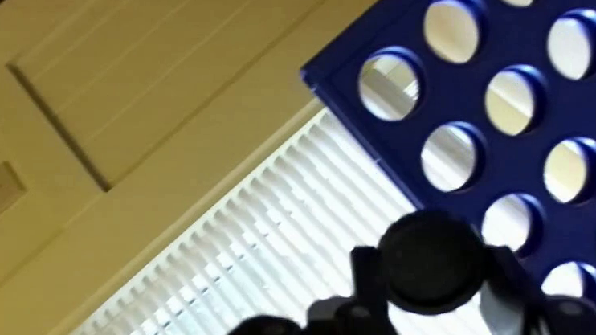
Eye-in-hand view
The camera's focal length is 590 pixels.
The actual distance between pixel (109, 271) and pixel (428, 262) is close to 66.4 centimeters.
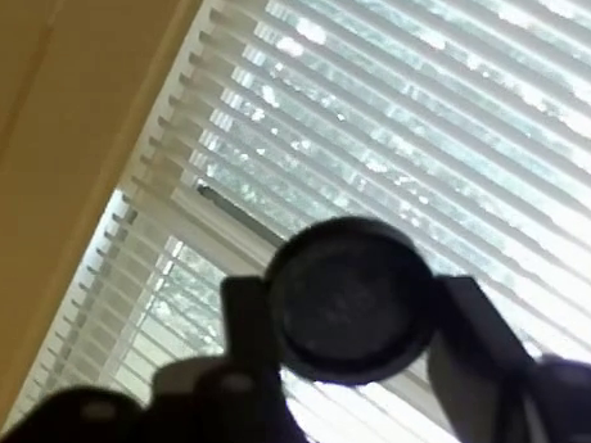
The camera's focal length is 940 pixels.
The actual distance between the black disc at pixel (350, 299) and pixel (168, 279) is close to 72.9 centimeters.
